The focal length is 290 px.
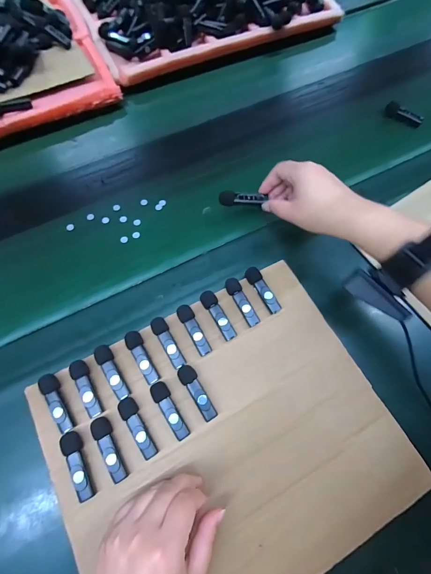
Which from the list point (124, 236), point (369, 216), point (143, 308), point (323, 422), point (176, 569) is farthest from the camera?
point (124, 236)

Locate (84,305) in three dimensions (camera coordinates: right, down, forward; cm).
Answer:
(-17.3, 2.5, 38.5)

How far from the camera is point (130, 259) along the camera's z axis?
409 millimetres

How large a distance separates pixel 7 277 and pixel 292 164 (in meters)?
0.403

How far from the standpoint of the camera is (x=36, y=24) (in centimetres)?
51.9

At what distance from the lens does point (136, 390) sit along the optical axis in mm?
334

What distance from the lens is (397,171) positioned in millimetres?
468

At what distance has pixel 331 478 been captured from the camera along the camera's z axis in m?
0.311

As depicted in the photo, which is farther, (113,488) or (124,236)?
(124,236)

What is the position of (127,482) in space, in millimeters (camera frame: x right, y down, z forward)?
(-92, 204, 306)

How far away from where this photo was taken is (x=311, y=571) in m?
0.278

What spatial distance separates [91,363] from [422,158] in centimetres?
57.6

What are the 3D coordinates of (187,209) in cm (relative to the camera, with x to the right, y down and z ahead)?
(-4.3, -11.7, 44.4)

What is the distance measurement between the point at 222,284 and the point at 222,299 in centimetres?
2.1

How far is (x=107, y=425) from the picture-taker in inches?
12.37

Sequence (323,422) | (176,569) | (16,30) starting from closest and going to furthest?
1. (176,569)
2. (323,422)
3. (16,30)

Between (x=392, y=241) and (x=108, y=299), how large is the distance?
0.332m

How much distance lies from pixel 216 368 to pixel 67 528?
21.0 cm

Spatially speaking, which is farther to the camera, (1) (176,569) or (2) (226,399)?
(2) (226,399)

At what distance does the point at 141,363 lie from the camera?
12.98 inches

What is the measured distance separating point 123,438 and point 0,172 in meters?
0.456

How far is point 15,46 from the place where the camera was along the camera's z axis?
0.485 meters

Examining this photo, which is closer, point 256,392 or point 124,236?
point 256,392
